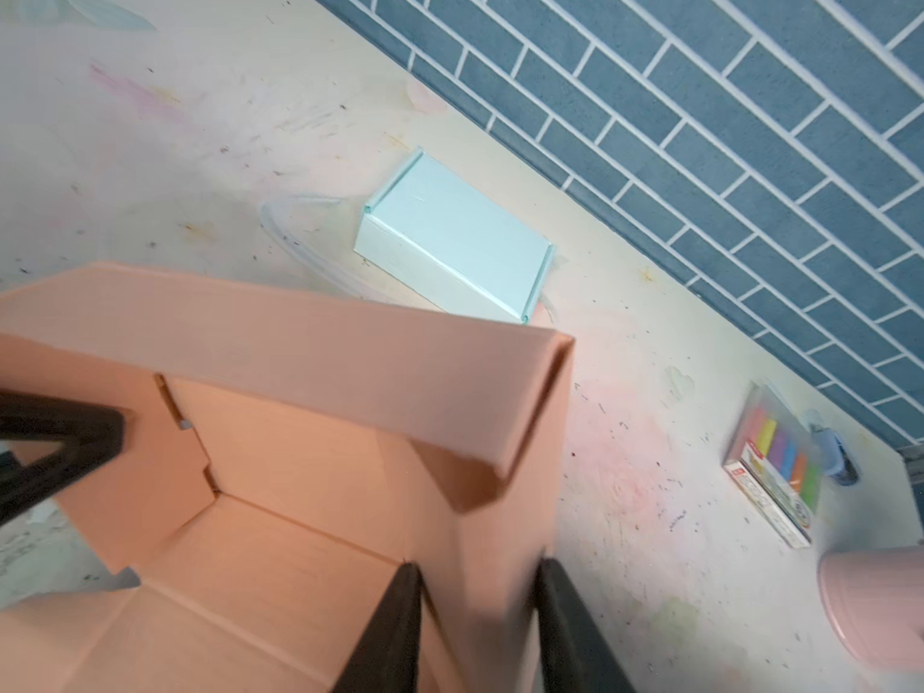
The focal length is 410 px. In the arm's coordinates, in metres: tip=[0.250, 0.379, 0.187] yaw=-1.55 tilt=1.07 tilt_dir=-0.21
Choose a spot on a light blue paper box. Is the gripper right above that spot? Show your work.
Light blue paper box: pixel (436, 234)
Where the gripper would land: (468, 581)
Offset right in the image ≈ 0.027 m (measured in the arm's xy plane; from this camera angle, the point appears left of the landing spot)
Offset up in the image ≈ 0.243 m
Image right, in the arm's axes = (cos(yaw), sin(yaw)) = (cos(-1.55), sin(-1.55)) = (0.021, -1.000)
Image up, in the arm's axes = (-sin(yaw), cos(yaw)) = (1.000, 0.021)
Move = offset right × image right + offset up × image up = 0.027 × (0.021, -1.000) + 0.243 × (1.000, 0.021) = (0.244, -0.022) m
Goal = tip + move = (0.250, 0.379) + (0.244, -0.022) = (0.494, 0.357) m
Distance to move = √(0.244² + (-0.022)²) = 0.245 m
Lined up (within 0.02 m)? 0.245 ≥ 0.02, so no
